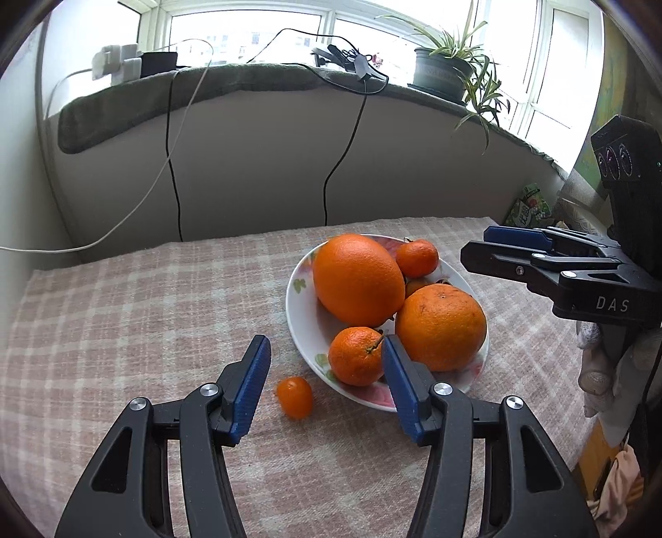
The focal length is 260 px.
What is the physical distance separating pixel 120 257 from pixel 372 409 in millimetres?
304

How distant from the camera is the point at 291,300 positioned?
0.19 meters

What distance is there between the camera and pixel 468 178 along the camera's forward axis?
0.52 meters

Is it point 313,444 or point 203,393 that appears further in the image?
point 313,444

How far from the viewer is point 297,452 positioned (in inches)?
5.39

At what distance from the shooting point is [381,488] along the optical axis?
121 millimetres

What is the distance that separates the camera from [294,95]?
294 millimetres

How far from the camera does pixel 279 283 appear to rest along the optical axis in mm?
241

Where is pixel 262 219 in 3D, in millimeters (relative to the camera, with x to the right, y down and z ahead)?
(-105, -94, 409)

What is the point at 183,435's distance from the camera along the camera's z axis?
5.3 centimetres

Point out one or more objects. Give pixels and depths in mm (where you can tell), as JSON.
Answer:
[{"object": "plate", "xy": [299, 306], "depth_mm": 189}, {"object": "round orange", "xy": [441, 327], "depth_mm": 152}, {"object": "small orange-brown fruit", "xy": [415, 286]}]

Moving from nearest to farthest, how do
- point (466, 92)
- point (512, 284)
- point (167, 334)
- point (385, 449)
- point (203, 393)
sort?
point (203, 393) → point (385, 449) → point (167, 334) → point (512, 284) → point (466, 92)

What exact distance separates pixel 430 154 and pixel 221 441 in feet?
1.75

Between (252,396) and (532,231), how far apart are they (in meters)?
0.21

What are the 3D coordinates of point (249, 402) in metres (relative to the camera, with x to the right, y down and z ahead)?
(-0.028, 0.046, 0.082)

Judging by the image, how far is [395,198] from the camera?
0.48 m

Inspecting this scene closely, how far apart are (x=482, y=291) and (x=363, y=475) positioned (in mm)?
255

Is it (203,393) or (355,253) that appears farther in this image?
(355,253)
